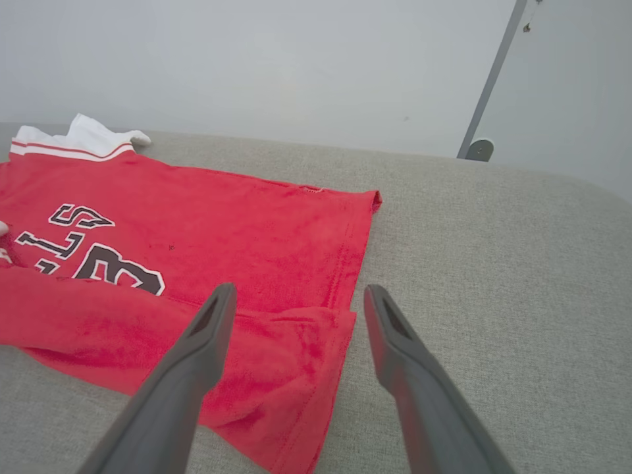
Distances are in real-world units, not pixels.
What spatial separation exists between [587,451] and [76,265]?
1.246ft

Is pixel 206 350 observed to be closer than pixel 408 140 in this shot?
Yes

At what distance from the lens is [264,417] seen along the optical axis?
0.555 feet

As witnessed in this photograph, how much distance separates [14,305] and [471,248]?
355 millimetres

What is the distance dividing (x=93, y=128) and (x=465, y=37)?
1.699 ft

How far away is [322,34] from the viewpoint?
0.494m

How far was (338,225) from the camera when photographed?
26.6cm

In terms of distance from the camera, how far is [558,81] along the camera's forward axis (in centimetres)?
53.9

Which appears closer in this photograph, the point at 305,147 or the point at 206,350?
the point at 206,350

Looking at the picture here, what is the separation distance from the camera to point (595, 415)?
19.8cm

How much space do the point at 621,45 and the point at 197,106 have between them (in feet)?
2.200

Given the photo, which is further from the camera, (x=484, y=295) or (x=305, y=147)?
(x=305, y=147)

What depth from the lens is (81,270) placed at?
24.8 centimetres

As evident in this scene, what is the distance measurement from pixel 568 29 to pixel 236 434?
2.159ft

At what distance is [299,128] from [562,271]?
0.462 meters

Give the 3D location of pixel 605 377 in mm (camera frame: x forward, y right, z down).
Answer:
(214, 194, 94)

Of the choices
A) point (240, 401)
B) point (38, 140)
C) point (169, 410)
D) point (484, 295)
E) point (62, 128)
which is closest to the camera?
point (169, 410)

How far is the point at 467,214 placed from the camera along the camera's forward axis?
316 millimetres

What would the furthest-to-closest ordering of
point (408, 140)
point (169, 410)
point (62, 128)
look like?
point (408, 140) → point (62, 128) → point (169, 410)

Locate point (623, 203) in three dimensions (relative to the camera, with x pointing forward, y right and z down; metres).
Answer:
(0.361, 0.332, -0.037)

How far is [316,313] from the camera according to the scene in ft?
0.698

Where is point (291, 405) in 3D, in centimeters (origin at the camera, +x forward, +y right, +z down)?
(17.2, -1.3, 9.3)

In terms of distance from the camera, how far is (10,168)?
1.103 feet
